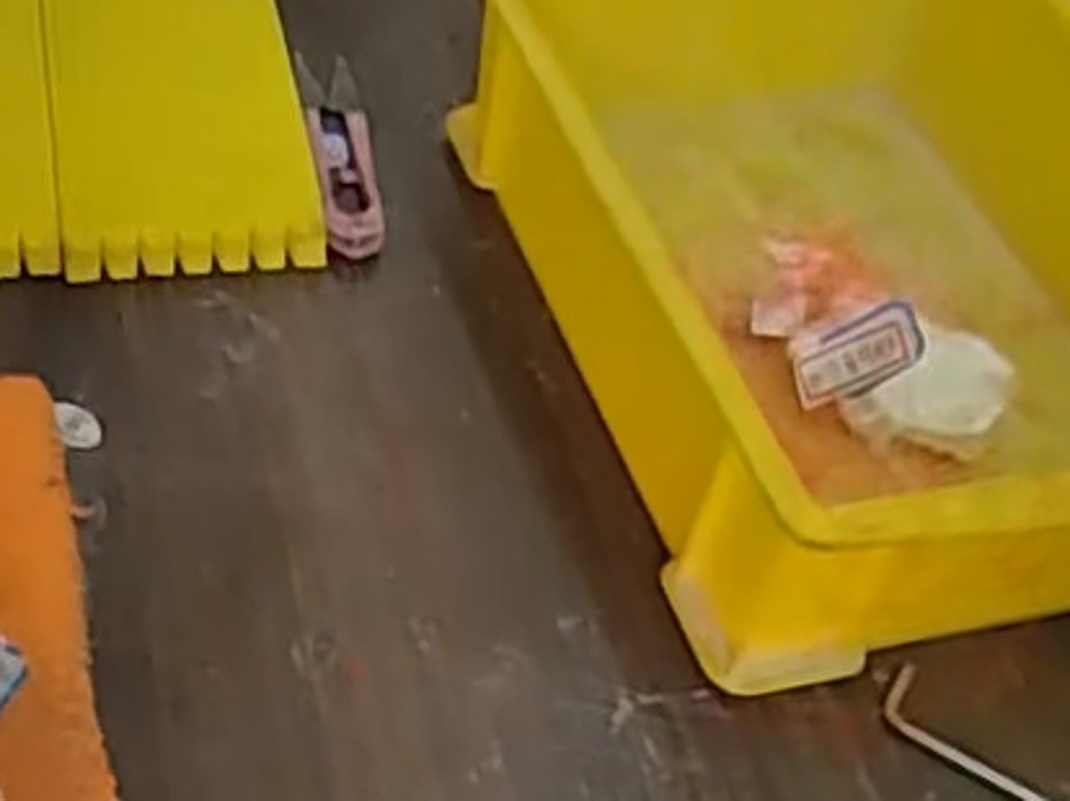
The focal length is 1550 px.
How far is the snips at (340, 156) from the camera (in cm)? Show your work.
Endpoints: (336, 56), (374, 258)
Actual size ≈ 6.8 cm
Apparent size = √((374 - 336)² + (258 - 56)²) = 206 px
Depth = focal length × actual size / apparent size = 1550 × 6.8 / 206 = 51.2 cm
